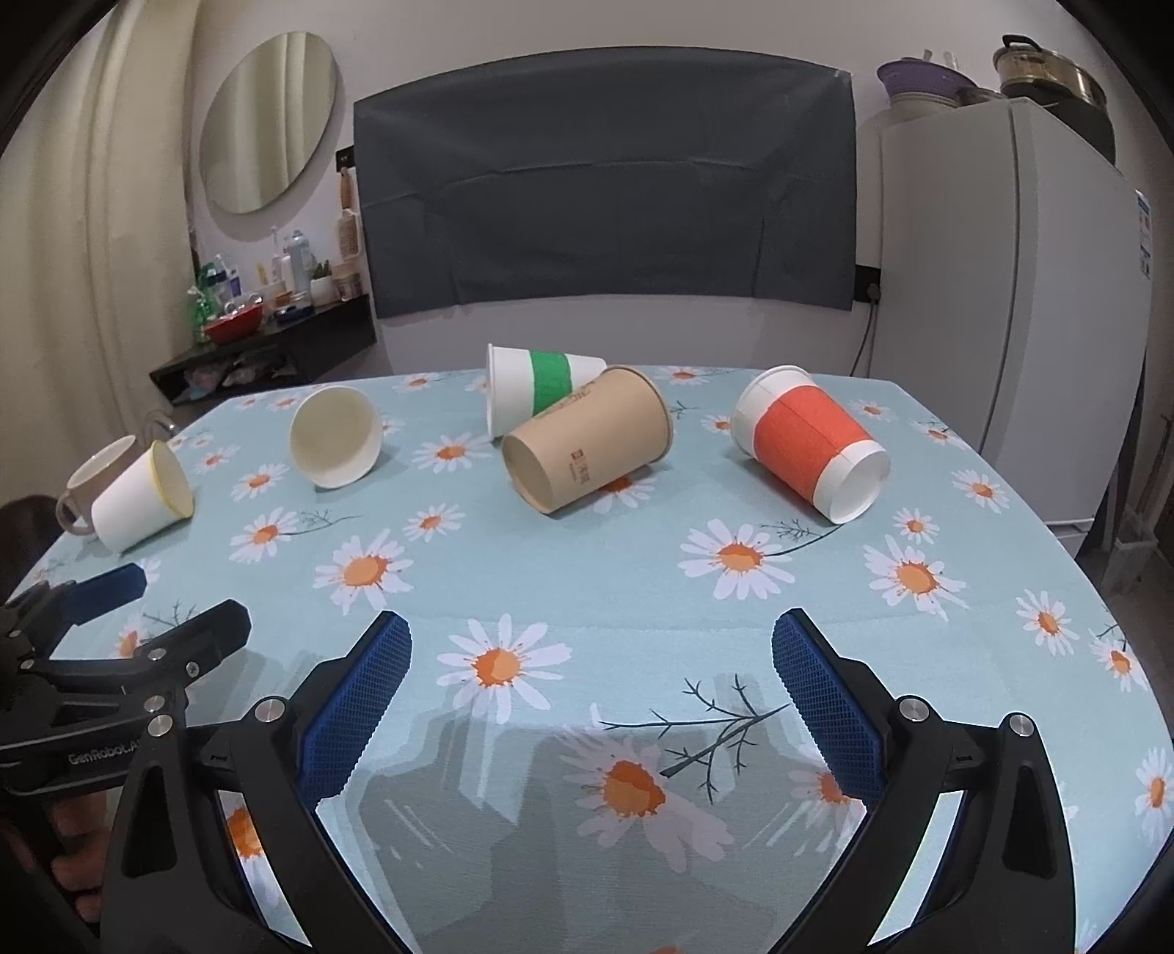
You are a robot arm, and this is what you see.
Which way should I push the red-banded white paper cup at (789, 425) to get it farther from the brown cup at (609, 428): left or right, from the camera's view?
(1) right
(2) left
1
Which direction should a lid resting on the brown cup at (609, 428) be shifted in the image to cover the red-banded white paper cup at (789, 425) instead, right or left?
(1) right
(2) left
1
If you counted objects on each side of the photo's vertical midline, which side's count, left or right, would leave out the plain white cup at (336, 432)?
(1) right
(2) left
1
